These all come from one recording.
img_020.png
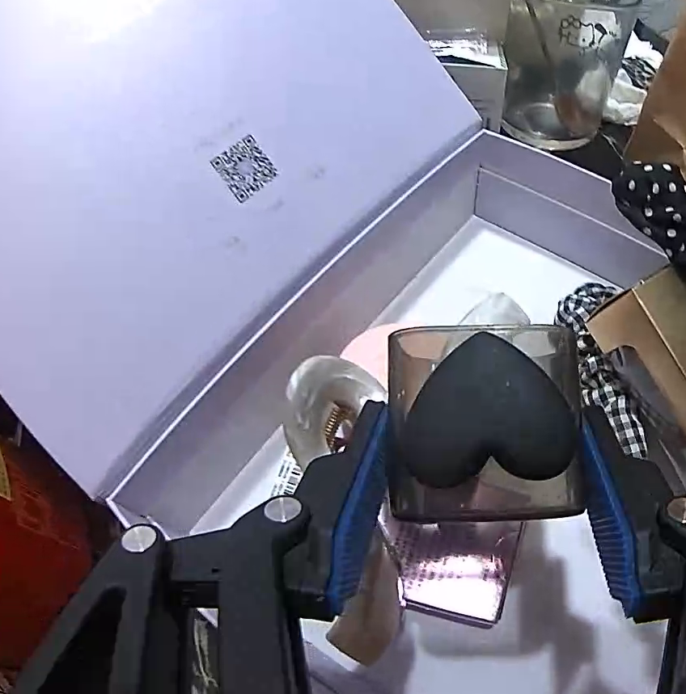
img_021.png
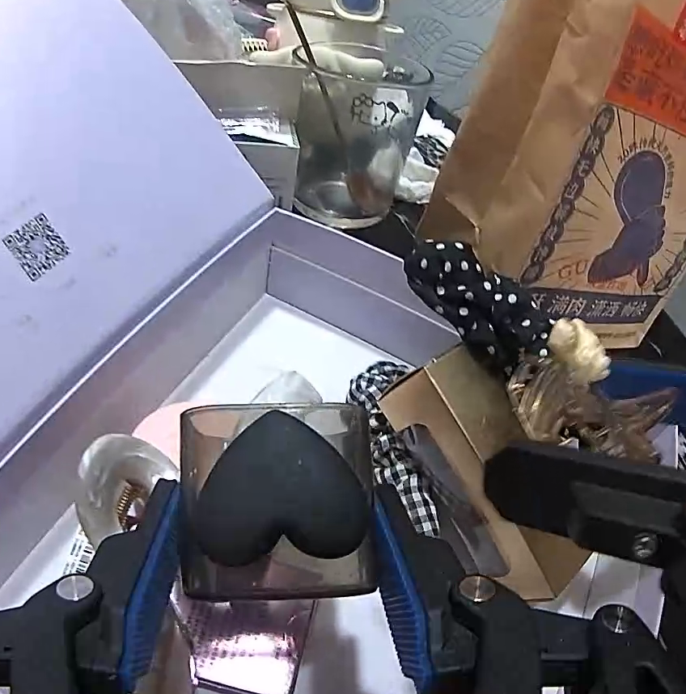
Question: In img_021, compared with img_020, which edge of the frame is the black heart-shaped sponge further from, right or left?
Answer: Right

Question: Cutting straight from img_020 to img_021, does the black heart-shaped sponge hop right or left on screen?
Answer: Left

